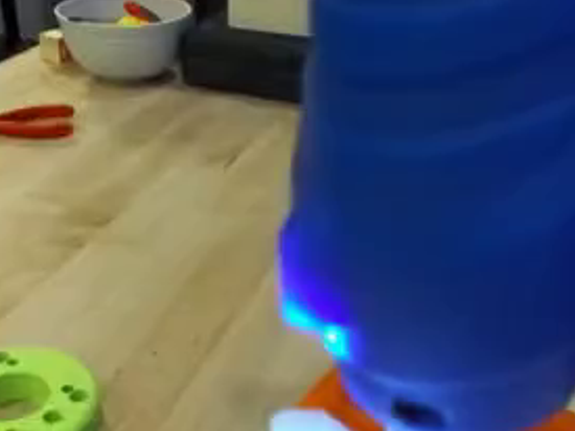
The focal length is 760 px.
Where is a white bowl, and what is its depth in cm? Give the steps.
Pixel: (120, 32)
Endpoints: (63, 36), (180, 36)
Size in pixels = 180 - 63 = 117 px
Physical size ≈ 12.7 cm
Distance = focal length × physical size / size in pixels = 760 × 12.7 / 117 = 82.5 cm
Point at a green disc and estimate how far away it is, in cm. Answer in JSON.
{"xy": [9, 413], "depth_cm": 40.9}
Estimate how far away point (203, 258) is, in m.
0.551
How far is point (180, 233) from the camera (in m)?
0.579
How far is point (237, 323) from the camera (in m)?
0.486
